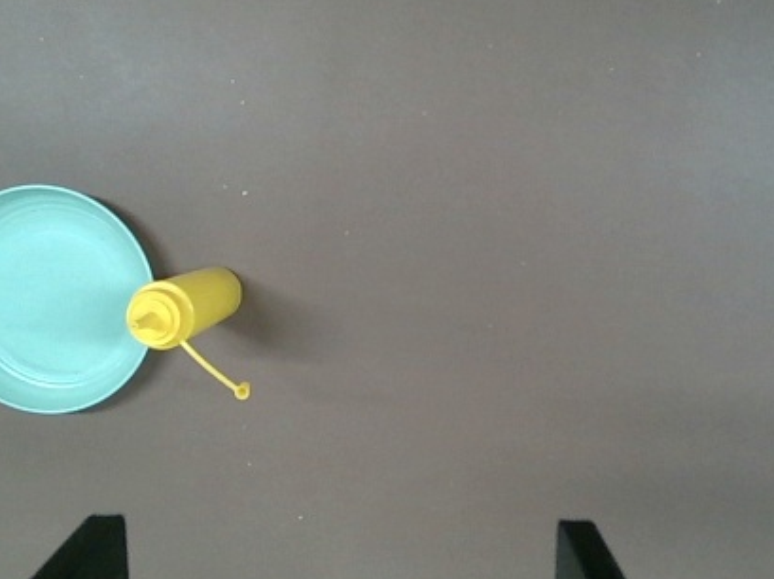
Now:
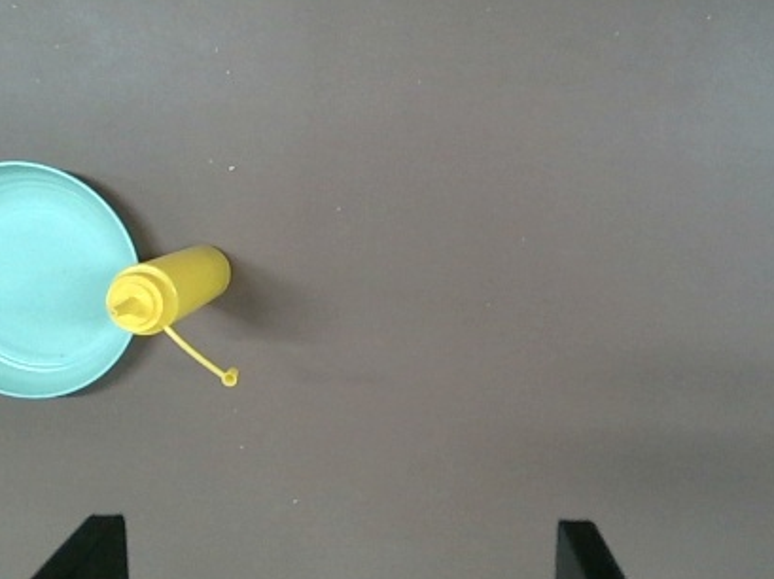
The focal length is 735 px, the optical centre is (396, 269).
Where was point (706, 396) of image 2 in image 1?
[700, 415]
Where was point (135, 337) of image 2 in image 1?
[150, 353]
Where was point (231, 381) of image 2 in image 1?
[244, 394]
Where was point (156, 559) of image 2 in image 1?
[163, 573]
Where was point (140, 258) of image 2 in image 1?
[156, 277]
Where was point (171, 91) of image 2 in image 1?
[189, 120]
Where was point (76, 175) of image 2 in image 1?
[96, 198]
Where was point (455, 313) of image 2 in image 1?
[457, 333]
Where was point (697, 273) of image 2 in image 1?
[690, 296]
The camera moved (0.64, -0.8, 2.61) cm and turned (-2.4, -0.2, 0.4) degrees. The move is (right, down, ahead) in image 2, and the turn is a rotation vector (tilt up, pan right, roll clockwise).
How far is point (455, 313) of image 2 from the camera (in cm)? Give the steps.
In image 1: (457, 333)
Lens distortion: small
Without the rotation = (457, 333) rotated by (2.4, 0.2, -0.4) degrees = (460, 302)
Disparity in y = 302 - 313 = -11 px
Pixels from centre = 302 - 269 = 33 px
Depth = (focal length * move down - pixels from centre * move ahead) / disparity = (735 * (-0.8) - 33 * 2.61) / (-11) = (-588 - 86.13) / (-11) = -674.13 / (-11) = 61.3 cm
